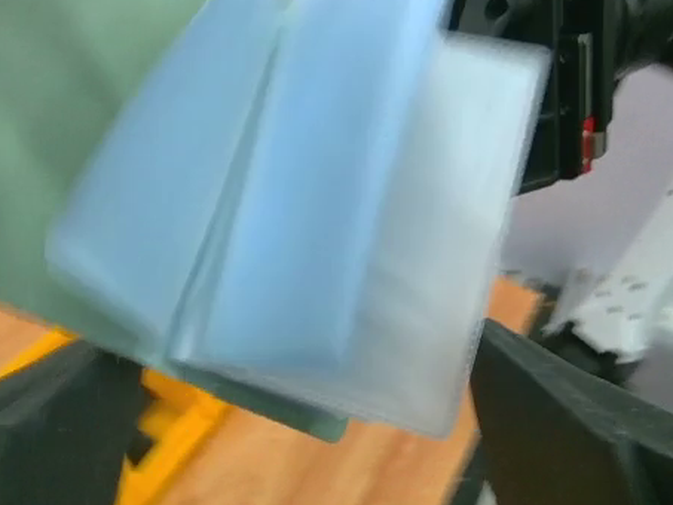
For pixel (544, 39) versus pixel (652, 259), the deeper object is pixel (652, 259).
The distance from the camera to pixel (577, 110) exceeds that to pixel (560, 422) by 13 centimetres.
In terms of distance to the camera, between pixel (652, 281) and pixel (605, 392) the larger belongs to pixel (652, 281).
Pixel (611, 364) is at a depth of 60 centimetres.
From pixel (577, 110) to pixel (605, 392) it is 15 centimetres.
The straight-line distance between pixel (652, 259) and pixel (611, 364) is 11 centimetres.
